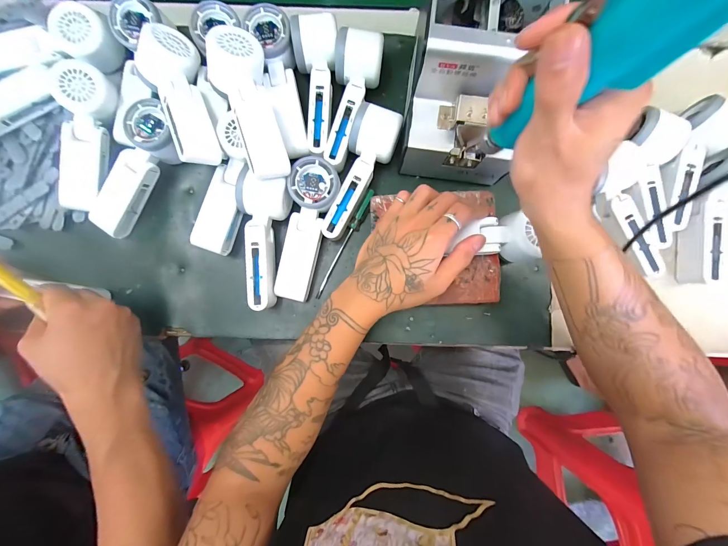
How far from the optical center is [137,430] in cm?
31.2

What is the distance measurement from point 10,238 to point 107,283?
130 millimetres

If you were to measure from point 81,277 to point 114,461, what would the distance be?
0.836 feet

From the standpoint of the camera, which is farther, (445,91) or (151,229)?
(151,229)

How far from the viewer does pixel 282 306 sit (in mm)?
394

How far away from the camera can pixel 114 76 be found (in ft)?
1.275

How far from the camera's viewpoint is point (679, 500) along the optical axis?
230 millimetres

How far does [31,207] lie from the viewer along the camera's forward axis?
39.1 cm

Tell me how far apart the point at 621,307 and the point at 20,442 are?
0.809 metres

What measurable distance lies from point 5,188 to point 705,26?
0.652m

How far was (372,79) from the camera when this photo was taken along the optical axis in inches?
15.10

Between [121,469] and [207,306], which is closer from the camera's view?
[121,469]

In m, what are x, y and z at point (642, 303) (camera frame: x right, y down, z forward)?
(0.228, 0.025, 0.255)

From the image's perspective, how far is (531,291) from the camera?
0.393 metres

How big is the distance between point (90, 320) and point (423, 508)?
1.167ft

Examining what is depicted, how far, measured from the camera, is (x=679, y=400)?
25.6 cm

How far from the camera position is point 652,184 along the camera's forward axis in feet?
1.196

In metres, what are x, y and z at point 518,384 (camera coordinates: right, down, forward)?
(0.269, 0.193, 0.542)

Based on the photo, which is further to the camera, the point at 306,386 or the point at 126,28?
the point at 126,28

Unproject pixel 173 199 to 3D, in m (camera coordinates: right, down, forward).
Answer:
(-0.245, -0.094, 0.402)

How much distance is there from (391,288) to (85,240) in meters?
0.409
